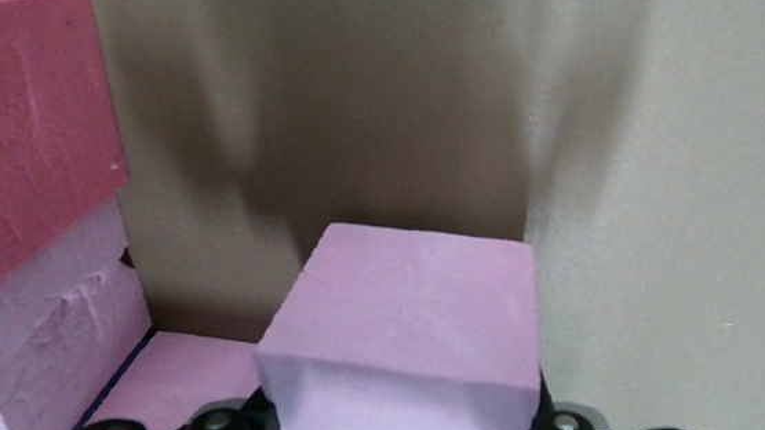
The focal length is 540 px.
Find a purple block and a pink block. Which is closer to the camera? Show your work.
Purple block: pixel (75, 316), depth ≈ 15.6 cm
Pink block: pixel (400, 347), depth ≈ 11.8 cm
Compare the depths: 11.8 < 15.6
Closer to the camera: pink block
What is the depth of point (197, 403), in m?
0.18
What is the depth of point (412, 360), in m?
0.12
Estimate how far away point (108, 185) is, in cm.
15.8
